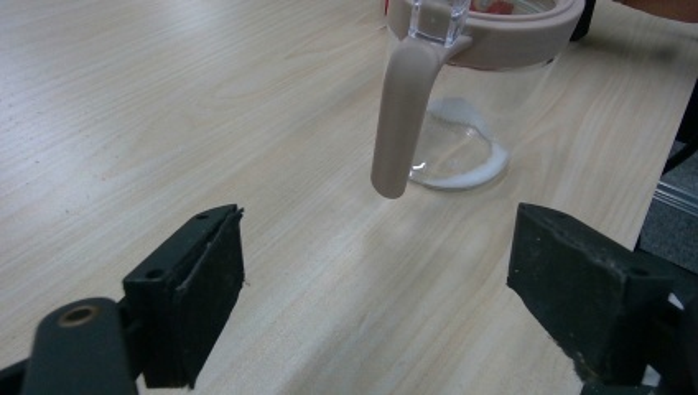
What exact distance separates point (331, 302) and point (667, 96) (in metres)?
0.296

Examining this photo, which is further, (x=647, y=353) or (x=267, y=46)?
(x=267, y=46)

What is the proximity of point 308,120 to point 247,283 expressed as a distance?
119 millimetres

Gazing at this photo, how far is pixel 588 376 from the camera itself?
0.071 metres

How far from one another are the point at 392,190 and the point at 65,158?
7.64 inches

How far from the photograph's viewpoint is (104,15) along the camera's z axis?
325 millimetres

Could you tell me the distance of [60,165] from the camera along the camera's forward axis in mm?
206

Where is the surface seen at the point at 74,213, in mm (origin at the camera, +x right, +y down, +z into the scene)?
(-143, 8, 185)

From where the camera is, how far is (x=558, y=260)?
77mm

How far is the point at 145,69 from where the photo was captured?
27.1 centimetres

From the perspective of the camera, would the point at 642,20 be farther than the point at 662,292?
Yes

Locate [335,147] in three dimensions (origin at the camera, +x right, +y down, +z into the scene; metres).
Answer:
(-0.009, -0.031, 0.223)

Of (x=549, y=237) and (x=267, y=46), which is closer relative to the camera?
(x=549, y=237)

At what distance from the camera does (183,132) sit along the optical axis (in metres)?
0.227

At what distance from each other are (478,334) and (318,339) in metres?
0.068

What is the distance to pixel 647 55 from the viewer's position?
30.6 cm

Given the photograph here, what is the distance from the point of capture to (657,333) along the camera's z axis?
0.062 meters

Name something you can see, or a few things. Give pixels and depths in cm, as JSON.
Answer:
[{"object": "jar", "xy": [478, 91], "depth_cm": 15.4}]
